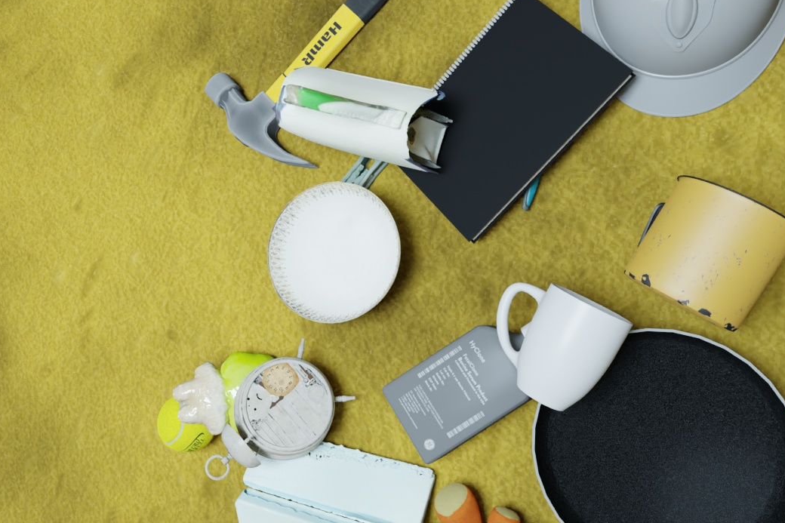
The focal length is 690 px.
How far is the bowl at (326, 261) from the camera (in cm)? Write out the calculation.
Edges: (334, 181), (334, 323)
Physical size ≈ 14.7 cm
Apparent size = 323 − 181 = 142 px
Depth = focal length × physical size ÷ apparent size = 690 × 14.7 ÷ 142 = 71.4 cm
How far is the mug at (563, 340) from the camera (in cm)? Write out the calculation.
Edges: (498, 304), (609, 366)
Physical size ≈ 10.8 cm
Apparent size = √((609 − 498)² + (366 − 304)²) = 127 px
Depth = focal length × physical size ÷ apparent size = 690 × 10.8 ÷ 127 = 58.7 cm
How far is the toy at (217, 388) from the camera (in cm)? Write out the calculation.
Edges: (257, 354), (213, 435)
Physical size ≈ 9.9 cm
Apparent size = √((257 − 213)² + (435 − 354)²) = 92 px
Depth = focal length × physical size ÷ apparent size = 690 × 9.9 ÷ 92 = 74.2 cm
